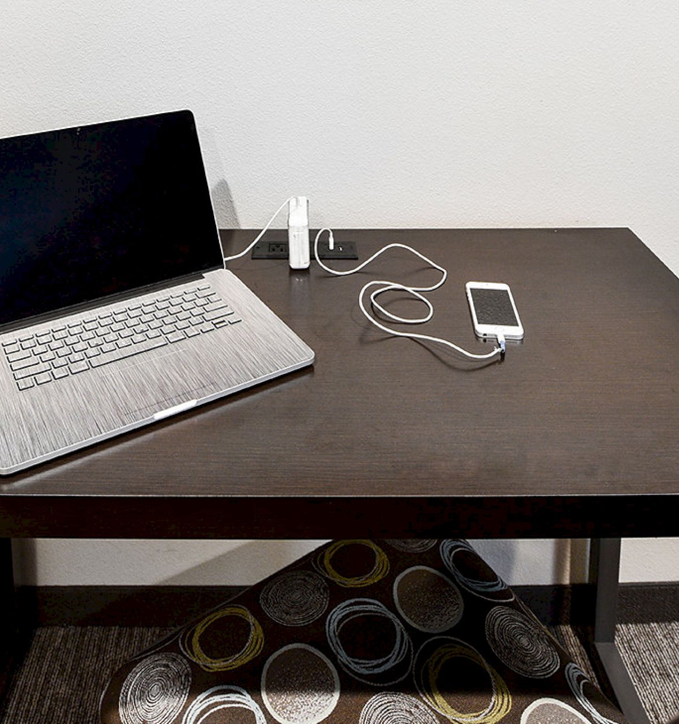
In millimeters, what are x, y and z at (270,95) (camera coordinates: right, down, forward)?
(-97, -371, 1162)

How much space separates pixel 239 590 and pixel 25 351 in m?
0.81

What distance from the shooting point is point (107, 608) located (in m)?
1.50

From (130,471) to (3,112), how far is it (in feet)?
2.28

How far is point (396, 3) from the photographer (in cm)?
111

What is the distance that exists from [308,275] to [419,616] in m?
0.45

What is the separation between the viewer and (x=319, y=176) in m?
1.21

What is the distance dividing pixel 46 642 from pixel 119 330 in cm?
85

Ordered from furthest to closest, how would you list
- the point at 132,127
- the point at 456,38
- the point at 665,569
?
the point at 665,569, the point at 456,38, the point at 132,127

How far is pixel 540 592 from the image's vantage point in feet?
4.97

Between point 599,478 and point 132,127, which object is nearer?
point 599,478

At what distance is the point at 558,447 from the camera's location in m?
0.75

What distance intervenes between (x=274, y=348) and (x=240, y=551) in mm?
703

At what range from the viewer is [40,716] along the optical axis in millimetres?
1354

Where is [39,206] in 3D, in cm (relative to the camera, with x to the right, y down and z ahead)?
(-33, -17, 91)

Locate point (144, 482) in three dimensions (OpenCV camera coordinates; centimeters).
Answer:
(-16, 10, 70)

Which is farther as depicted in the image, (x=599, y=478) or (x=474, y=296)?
(x=474, y=296)

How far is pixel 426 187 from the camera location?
1225mm

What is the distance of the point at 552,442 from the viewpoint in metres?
0.76

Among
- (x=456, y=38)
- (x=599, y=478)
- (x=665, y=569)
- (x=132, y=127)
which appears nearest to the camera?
(x=599, y=478)

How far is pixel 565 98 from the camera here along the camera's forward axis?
1.18 meters

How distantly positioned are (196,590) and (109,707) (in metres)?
0.70

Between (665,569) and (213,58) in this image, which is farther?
(665,569)
